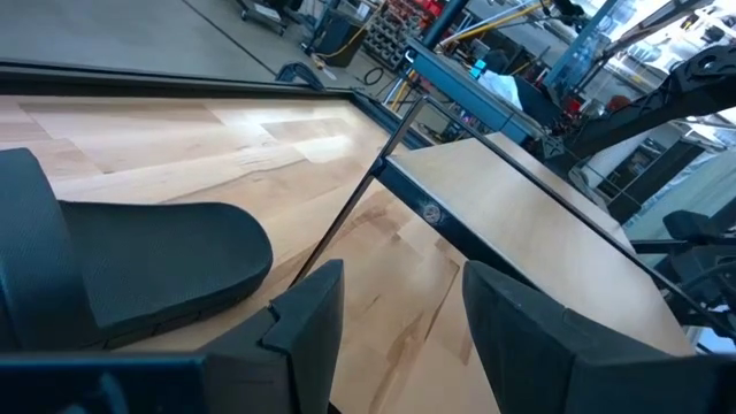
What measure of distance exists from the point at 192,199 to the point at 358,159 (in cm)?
23.7

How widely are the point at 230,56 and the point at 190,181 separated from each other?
2.841m

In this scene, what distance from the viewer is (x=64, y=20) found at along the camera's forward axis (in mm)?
2005

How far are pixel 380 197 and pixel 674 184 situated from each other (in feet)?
12.305

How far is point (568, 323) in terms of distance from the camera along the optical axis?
67mm

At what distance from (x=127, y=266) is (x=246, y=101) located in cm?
30.8

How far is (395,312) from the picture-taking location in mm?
296

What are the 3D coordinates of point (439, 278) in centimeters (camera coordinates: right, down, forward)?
(6.7, 6.6, 36.2)

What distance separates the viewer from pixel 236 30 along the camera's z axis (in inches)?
124.49

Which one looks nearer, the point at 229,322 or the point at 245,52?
the point at 229,322

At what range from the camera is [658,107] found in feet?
1.732

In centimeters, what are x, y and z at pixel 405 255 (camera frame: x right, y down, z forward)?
(3.3, 4.4, 36.3)

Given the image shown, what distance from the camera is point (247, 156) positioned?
0.359m

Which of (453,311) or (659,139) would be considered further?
(659,139)

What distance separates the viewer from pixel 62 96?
0.308 meters

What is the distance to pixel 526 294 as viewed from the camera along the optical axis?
8.0cm

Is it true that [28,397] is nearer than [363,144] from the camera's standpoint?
Yes
